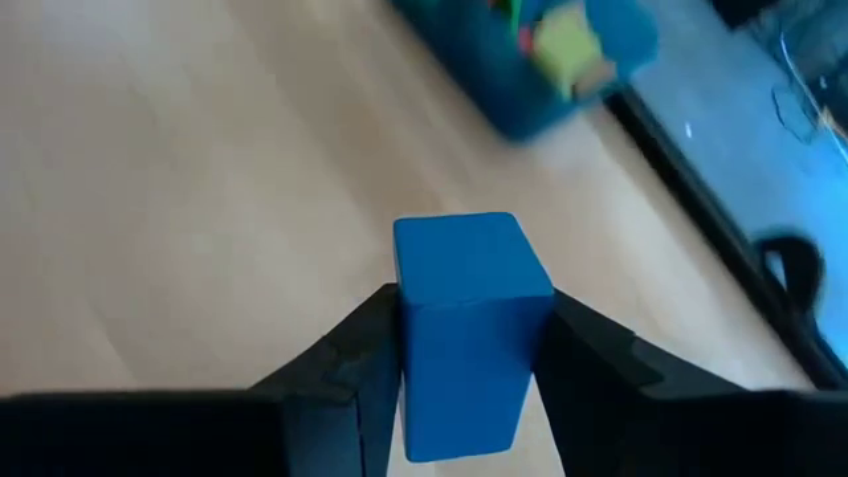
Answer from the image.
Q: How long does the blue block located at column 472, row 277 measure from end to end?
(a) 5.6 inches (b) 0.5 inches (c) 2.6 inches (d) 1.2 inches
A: (c) 2.6 inches
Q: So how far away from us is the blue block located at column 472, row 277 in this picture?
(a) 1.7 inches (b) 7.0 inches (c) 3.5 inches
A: (c) 3.5 inches
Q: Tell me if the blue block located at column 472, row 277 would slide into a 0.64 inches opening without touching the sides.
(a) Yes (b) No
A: (b) No
